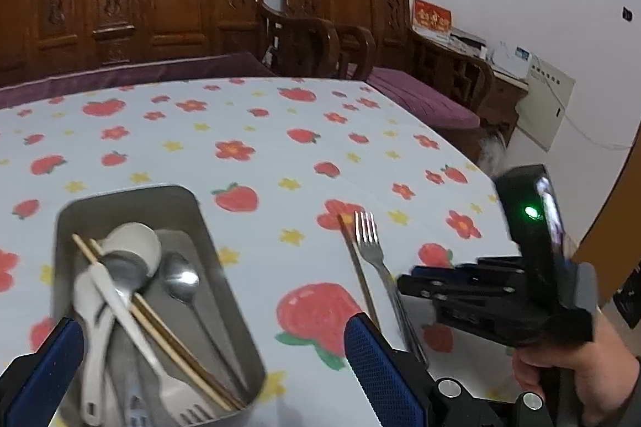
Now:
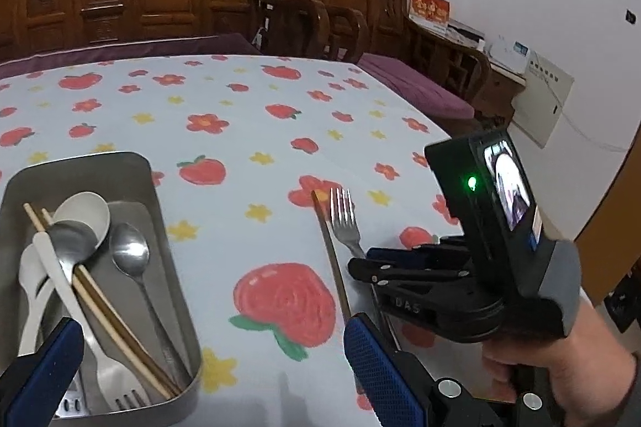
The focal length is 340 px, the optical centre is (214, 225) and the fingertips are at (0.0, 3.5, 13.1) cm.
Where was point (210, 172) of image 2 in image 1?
[243, 199]
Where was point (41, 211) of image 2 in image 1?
[89, 241]
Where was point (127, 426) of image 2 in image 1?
out of view
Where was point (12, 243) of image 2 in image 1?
[64, 272]
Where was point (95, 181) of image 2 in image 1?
[142, 213]
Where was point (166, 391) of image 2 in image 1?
[228, 406]
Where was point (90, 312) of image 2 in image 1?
[150, 336]
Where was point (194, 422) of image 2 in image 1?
out of view
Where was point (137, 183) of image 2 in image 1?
[183, 214]
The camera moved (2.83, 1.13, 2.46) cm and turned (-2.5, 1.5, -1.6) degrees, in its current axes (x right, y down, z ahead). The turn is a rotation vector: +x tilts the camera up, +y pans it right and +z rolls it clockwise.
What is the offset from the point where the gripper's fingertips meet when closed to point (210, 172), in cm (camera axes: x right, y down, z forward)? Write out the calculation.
Same point in image 1: (243, 199)
Lens distortion: small
With the camera's turn undone = (243, 199) rotated by (2.5, -1.5, 1.6) degrees = (235, 185)
Shift in x = 235 - 210 = 25 px
Pixels from centre = 235 - 214 = 21 px
Depth = (focal length · move right - pixels from centre · move ahead) / shift = (340 · 2.83 - 21 · 2.46) / 25 = (962.2 - 51.66) / 25 = 910.54 / 25 = 36.4 cm
Right of the camera = (x - centre x) · depth / focal length = (210 - 214) · 36.4 / 340 = -0.4 cm
Down from the camera = (y - centre y) · depth / focal length = (172 - 225) · 36.4 / 340 = -5.7 cm
Offset = (right, down, depth) - fingertips = (-0.4, -5.7, 36.4) - (0.0, 3.5, 13.1) = (-0.4, -9.2, 23.3) cm
Between the fingers? no
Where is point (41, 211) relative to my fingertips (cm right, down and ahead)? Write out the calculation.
Same point in image 1: (89, 241)
Lens distortion: too large to triangulate
Depth by eye ≈ 26.2 cm
Right of the camera ≈ -14.7 cm
Down from the camera ≈ -1.2 cm
Offset = (right, down, depth) - fingertips = (-14.7, -1.2, 26.2) - (0.0, 3.5, 13.1) = (-14.7, -4.7, 13.1) cm
Between the fingers? no
